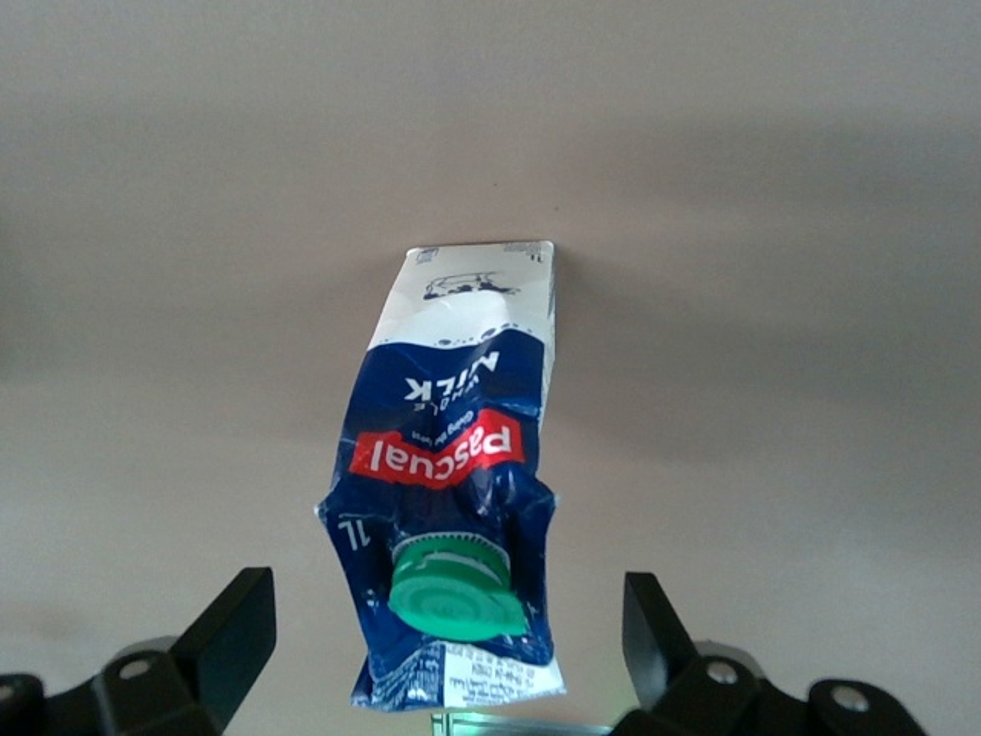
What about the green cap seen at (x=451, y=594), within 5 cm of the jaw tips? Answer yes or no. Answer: yes
